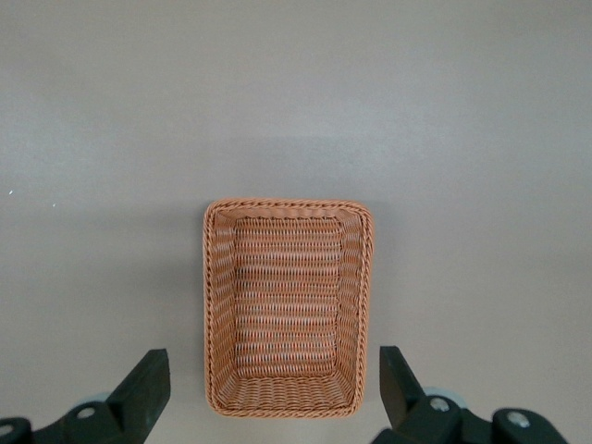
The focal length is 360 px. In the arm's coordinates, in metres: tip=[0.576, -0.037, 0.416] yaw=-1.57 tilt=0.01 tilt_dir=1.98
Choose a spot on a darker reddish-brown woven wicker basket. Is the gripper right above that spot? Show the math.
Darker reddish-brown woven wicker basket: pixel (288, 306)
Going straight down, the gripper lands at: (291, 230)
Offset right in the picture ≈ -0.007 m
Offset up in the picture ≈ -0.126 m
Picture right, in the arm's axes = (cos(yaw), sin(yaw)) = (cos(-1.57), sin(-1.57)) = (0.001, -1.000)
Picture up, in the arm's axes = (-sin(yaw), cos(yaw)) = (1.000, 0.001)
Move = offset right × picture right + offset up × picture up = -0.007 × (0.001, -1.000) + (-0.126) × (1.000, 0.001) = (-0.126, 0.007) m
Goal = tip + move = (0.576, -0.037) + (-0.126, 0.007) = (0.450, -0.030) m
Distance to move = √((-0.126)² + 0.007²) = 0.126 m
Lined up (within 0.02 m)? 0.126 ≥ 0.02, so no
